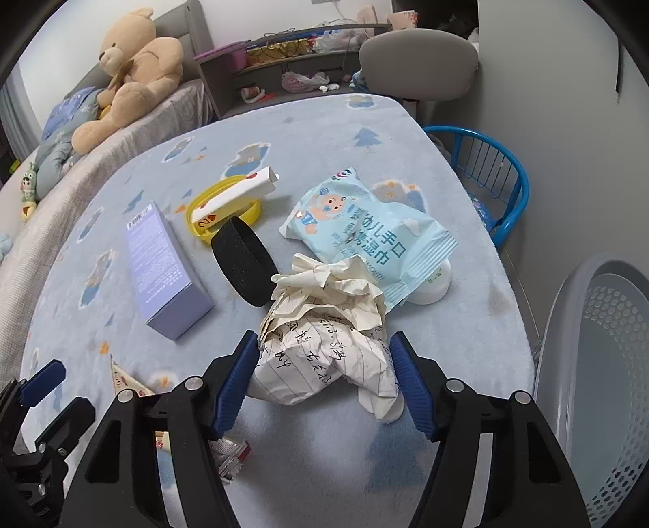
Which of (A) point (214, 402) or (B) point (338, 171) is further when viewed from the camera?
(B) point (338, 171)

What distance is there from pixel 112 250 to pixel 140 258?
14.4cm

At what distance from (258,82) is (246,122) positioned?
98.6 centimetres

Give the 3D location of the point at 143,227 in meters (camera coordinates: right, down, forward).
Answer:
(-0.169, -0.042, 0.185)

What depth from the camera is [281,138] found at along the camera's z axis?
29.9cm

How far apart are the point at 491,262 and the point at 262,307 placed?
0.162 m

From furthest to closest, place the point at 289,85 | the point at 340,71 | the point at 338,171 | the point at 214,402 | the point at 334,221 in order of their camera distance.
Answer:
the point at 340,71, the point at 289,85, the point at 338,171, the point at 334,221, the point at 214,402

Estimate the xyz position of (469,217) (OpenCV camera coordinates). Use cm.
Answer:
(11.6, -4.4, 17.4)

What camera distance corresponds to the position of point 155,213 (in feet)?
0.636

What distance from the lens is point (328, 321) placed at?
10.9cm

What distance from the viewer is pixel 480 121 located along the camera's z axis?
0.567 meters

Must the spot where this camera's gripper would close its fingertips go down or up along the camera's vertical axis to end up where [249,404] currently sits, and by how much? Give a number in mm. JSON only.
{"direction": "down", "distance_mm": 38}

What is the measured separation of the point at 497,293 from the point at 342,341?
0.112m

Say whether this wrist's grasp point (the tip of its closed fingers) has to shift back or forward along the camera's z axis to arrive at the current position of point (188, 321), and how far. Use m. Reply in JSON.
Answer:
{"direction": "forward", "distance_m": 0.022}

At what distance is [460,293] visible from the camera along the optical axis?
0.141 meters

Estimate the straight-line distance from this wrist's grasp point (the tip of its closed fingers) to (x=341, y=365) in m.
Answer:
0.032

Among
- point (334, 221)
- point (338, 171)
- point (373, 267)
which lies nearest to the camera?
point (373, 267)

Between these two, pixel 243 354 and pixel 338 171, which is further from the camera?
pixel 338 171

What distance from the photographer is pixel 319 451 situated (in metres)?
0.104

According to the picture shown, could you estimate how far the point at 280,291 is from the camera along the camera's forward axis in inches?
4.76

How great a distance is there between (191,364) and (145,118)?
3.405 feet

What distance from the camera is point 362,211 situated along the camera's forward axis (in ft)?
0.457

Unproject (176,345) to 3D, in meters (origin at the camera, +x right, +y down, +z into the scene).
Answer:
(-0.105, 0.052, 0.149)

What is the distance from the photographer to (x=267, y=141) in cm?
30.1

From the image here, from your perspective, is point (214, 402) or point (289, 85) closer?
point (214, 402)

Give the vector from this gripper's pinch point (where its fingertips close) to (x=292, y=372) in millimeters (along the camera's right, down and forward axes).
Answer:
(-15, 6, -29)

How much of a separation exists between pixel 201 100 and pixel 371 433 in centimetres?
147.1
